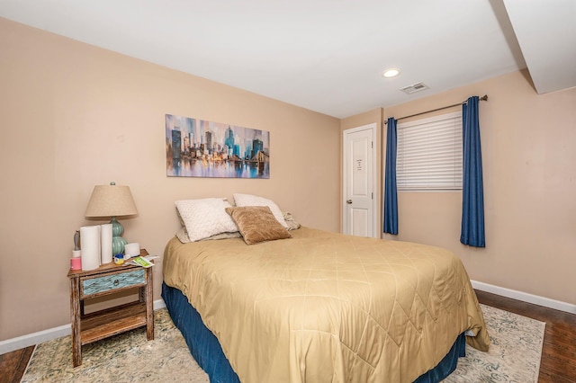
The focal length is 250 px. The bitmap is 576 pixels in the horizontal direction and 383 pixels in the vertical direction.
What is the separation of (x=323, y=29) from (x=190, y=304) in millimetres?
2274

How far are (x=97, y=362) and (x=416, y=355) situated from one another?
199 cm

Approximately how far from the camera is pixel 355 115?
4.06 meters

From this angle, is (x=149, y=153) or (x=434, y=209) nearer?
(x=149, y=153)

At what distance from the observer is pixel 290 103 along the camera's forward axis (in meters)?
3.54

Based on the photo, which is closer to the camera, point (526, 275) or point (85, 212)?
point (85, 212)

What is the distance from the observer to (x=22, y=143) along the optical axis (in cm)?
188

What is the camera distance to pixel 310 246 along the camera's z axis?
2012mm

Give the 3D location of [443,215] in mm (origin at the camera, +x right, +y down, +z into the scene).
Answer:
(1973, 303, 3225)

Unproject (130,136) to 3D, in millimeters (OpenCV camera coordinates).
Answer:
(-1440, -508, 2326)

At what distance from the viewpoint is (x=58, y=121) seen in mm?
2012

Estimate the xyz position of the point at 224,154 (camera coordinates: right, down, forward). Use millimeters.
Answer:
(-722, -425, 2885)

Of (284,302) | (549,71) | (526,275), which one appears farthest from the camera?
(526,275)

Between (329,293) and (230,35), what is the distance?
2.02 metres

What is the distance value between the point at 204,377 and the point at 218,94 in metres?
2.60

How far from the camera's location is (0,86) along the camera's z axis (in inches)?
71.8

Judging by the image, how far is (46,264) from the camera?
197 cm

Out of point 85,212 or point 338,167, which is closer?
point 85,212

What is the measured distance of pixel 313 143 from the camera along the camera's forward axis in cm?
384

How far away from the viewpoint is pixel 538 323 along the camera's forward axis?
7.16ft

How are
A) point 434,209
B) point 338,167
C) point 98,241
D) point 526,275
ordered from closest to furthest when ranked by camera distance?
point 98,241
point 526,275
point 434,209
point 338,167

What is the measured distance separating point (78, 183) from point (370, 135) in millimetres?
3553

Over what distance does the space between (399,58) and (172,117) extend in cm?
225
